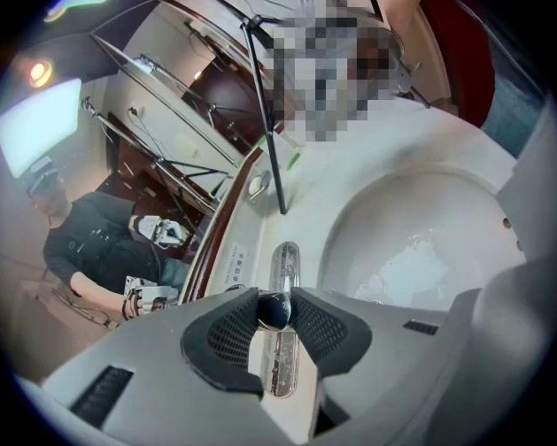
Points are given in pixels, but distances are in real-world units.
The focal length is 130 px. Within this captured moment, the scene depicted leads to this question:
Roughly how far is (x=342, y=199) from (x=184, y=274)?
2.725 ft

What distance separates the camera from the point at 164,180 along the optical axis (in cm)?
50.2

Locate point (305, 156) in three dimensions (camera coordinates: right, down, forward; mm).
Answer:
(100, -250, 462)

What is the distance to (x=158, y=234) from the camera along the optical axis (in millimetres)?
400

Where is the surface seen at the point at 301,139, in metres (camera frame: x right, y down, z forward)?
(0.098, -0.354, 0.505)

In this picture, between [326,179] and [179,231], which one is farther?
[179,231]

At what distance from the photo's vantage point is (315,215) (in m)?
0.279

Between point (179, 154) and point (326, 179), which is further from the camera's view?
point (179, 154)

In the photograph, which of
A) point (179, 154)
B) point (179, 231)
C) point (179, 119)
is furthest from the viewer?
point (179, 154)

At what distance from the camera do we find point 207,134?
2.022 feet

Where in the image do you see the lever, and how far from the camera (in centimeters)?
(274, 314), 9.6 centimeters

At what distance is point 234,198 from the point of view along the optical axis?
1.088 feet

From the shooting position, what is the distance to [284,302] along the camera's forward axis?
0.320ft

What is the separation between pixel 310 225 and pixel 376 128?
356 mm

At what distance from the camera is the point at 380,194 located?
208mm

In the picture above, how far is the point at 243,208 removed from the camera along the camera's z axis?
34.6cm

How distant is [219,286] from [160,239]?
37.7 centimetres

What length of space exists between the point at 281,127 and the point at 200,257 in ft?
1.752
